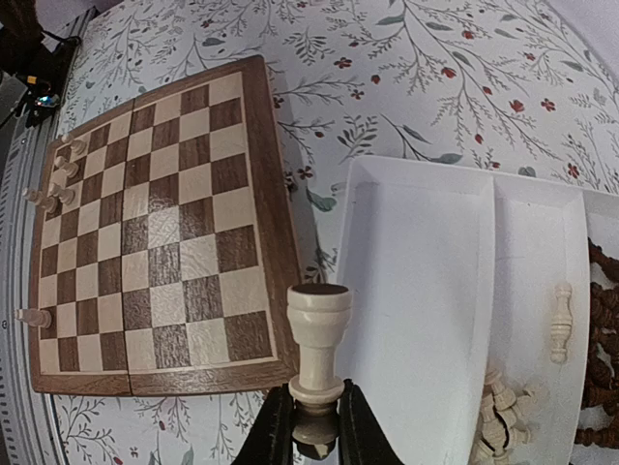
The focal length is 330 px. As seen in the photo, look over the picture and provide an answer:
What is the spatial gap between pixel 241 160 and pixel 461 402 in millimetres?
241

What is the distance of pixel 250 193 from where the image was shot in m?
0.24

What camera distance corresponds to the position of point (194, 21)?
0.37 metres

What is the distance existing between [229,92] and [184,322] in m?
0.20

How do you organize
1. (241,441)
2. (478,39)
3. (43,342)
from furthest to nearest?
(478,39)
(43,342)
(241,441)

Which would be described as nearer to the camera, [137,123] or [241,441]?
[241,441]

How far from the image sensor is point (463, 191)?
234mm

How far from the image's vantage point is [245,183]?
242 millimetres

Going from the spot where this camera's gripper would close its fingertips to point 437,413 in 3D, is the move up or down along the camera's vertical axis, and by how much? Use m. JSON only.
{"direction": "down", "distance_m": 0.073}

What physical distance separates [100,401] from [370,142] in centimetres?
33.3

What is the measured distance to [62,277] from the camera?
0.24 metres

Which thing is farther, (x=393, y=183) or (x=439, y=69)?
(x=439, y=69)

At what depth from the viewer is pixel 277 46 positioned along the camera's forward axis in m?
0.32

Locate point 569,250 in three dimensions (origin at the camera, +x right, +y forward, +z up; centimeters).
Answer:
(20.2, 20.3, -1.6)

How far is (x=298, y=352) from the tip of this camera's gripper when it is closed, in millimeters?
108

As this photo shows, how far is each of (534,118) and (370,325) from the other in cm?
24.2

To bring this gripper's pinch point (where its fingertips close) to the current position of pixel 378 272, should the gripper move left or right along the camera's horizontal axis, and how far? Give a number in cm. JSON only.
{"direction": "right", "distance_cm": 4.7}

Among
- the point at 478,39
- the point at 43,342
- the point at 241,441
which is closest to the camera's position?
the point at 241,441

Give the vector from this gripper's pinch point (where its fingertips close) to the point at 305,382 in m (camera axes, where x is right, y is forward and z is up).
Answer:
(-0.003, -0.012, 0.012)

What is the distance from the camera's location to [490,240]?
198 millimetres

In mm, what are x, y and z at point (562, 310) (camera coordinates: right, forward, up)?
(182, 186, -58)

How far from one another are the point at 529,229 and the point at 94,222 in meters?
0.37

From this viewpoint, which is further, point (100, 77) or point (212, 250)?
point (100, 77)

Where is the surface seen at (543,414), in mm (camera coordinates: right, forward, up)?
(171, 174, -135)

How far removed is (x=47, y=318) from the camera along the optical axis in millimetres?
229

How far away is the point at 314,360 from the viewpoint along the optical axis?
79 millimetres

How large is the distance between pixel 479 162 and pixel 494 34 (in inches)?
7.28
